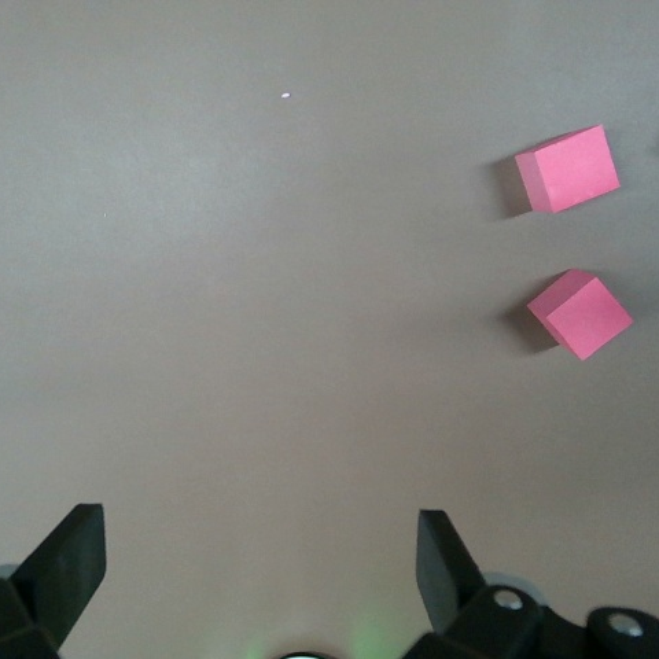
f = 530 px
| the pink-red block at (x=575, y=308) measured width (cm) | 6.5 |
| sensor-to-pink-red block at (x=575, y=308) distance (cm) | 50.9 |
